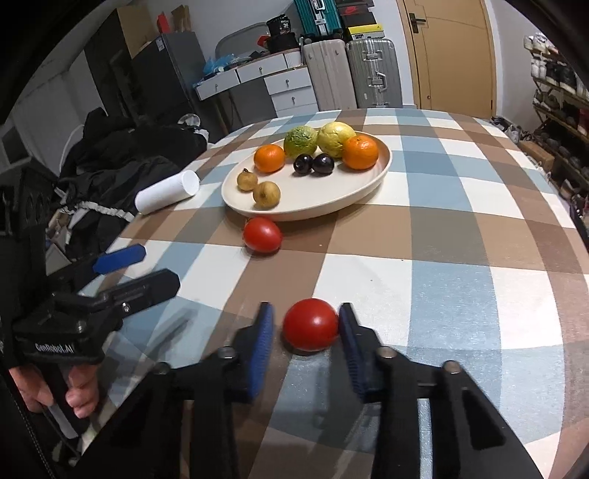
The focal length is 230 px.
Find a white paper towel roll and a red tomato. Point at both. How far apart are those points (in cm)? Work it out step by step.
White paper towel roll: pixel (168, 192), depth ≈ 30.0 cm
Red tomato: pixel (311, 324), depth ≈ 11.2 cm
Gap in the image plane ≈ 25.8 cm
Depth gap = 30.0 - 11.2 = 18.8 cm
Total distance = sqrt(gap in the image plane^2 + depth gap^2) = sqrt(25.8^2 + 18.8^2) = 31.9 cm
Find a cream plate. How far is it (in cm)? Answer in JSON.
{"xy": [311, 212], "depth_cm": 18.1}
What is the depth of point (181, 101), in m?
1.428
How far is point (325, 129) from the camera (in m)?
0.244
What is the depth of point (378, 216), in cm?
19.1
